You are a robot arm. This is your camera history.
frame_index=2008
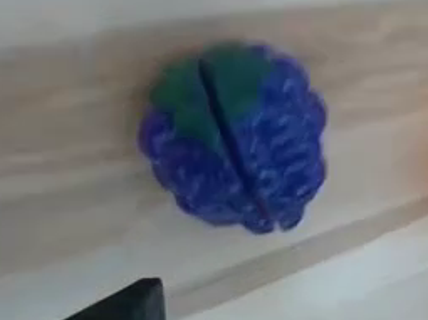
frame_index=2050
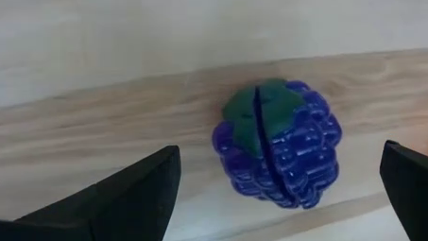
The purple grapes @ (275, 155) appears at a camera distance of 10.1 centimetres.
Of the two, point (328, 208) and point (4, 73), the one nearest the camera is point (4, 73).
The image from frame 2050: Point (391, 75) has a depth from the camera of 15.2 centimetres.
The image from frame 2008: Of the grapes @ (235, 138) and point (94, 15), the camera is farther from point (94, 15).
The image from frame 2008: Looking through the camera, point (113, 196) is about 17.2 centimetres away.
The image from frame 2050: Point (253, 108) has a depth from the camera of 11.0 centimetres.
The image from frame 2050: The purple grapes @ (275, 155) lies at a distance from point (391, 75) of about 9.6 centimetres.
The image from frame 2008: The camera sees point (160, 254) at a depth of 18.7 centimetres.
